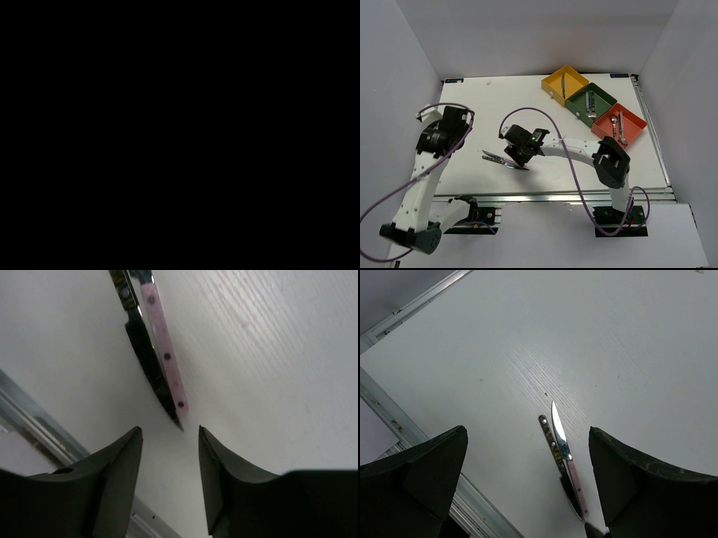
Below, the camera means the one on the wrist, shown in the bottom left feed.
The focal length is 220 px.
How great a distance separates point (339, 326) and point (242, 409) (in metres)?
0.105

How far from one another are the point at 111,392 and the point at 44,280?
0.343ft

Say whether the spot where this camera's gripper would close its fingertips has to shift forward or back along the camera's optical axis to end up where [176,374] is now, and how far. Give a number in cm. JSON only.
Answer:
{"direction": "forward", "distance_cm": 4.9}

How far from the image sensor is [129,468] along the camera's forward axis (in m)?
0.104

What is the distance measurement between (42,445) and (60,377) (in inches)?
3.64

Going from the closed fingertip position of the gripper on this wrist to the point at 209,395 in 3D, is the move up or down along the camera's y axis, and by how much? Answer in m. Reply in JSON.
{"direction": "up", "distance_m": 0.028}

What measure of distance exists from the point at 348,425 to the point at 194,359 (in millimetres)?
166

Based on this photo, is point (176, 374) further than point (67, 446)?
No

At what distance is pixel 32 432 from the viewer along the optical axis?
0.788ft

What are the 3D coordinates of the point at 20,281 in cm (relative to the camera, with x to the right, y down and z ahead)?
(-12.8, -10.2, 17.6)

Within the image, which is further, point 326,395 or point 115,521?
point 326,395

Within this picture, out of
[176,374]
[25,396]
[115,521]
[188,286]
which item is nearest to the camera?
[115,521]

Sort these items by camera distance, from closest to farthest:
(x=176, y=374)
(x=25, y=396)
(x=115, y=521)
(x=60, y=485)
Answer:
(x=60, y=485) → (x=115, y=521) → (x=176, y=374) → (x=25, y=396)

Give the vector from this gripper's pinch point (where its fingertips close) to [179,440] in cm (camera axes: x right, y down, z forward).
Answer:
(0.6, 1.8, 7.9)

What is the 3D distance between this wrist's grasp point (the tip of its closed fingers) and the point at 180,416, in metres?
0.068

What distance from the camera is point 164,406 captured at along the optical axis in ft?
0.692

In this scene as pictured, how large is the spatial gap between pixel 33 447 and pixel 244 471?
0.808 ft

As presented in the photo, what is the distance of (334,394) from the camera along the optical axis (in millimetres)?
203

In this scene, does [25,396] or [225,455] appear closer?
[225,455]

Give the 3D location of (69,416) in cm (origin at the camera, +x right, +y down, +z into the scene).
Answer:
(-11.2, 0.9, 22.3)

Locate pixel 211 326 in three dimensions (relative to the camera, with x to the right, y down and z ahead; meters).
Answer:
(0.027, -0.068, 0.184)

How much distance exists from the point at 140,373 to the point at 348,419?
20.6cm

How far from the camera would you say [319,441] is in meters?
0.223

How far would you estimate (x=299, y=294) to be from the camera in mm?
172

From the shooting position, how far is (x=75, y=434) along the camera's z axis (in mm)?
231

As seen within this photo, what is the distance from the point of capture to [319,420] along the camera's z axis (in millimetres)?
214

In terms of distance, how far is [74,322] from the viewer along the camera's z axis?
18.6cm
